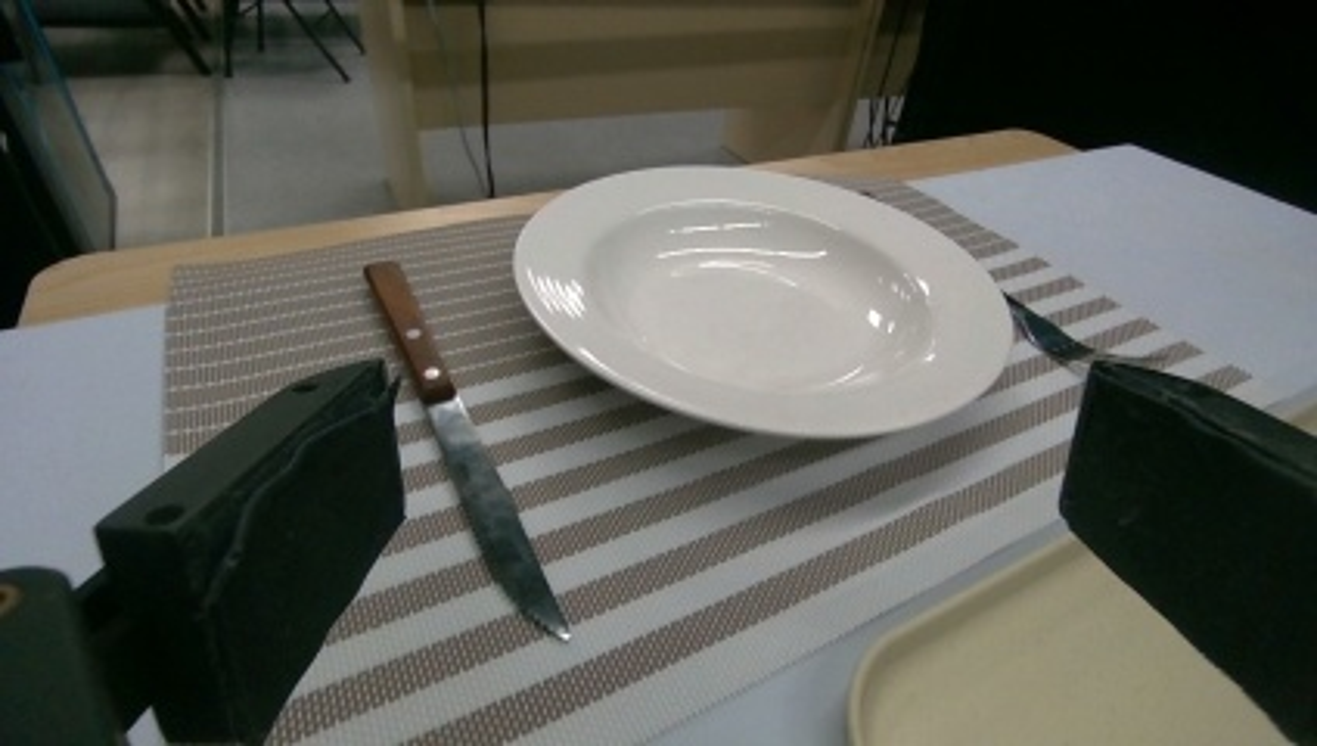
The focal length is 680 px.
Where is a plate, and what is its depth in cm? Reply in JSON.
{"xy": [762, 293], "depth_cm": 33.5}
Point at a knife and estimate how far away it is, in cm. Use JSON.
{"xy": [467, 452], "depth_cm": 23.9}
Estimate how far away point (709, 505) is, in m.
0.234
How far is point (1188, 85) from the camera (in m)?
1.051
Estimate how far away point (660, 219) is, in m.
0.347
